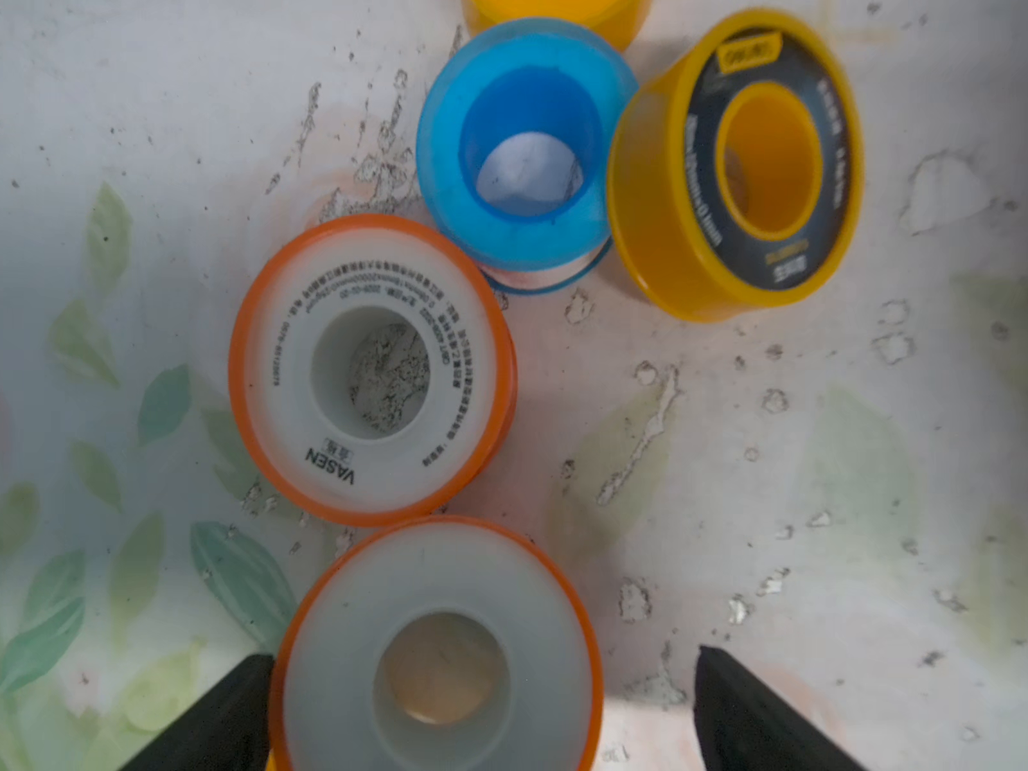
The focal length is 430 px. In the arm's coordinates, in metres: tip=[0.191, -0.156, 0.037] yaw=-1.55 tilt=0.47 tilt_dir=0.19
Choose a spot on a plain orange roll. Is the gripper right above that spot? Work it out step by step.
Plain orange roll: at (437, 661)
Going straight down, the gripper lands at: (492, 598)
Offset right in the image ≈ -0.016 m
Offset up in the image ≈ -0.018 m
Image right, in the arm's axes = (cos(yaw), sin(yaw)) = (cos(-1.55), sin(-1.55)) = (0.021, -1.000)
Image up, in the arm's axes = (-sin(yaw), cos(yaw)) = (1.000, 0.021)
Move = offset right × image right + offset up × image up = -0.016 × (0.021, -1.000) + (-0.018) × (1.000, 0.021) = (-0.018, 0.016) m
New position = tip + move = (0.191, -0.156) + (-0.018, 0.016) = (0.173, -0.140) m
Distance to move = √((-0.018)² + 0.016²) = 0.024 m
Lined up (within 0.02 m)? 0.024 ≥ 0.02, so no
